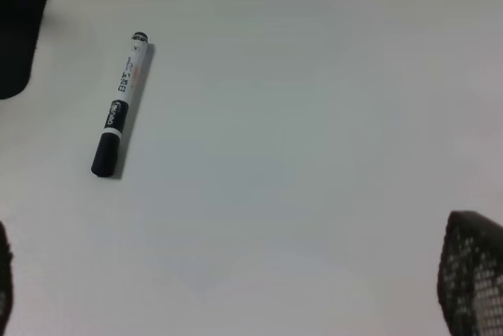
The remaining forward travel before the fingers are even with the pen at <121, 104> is 31 centimetres.
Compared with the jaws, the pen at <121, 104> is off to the left.
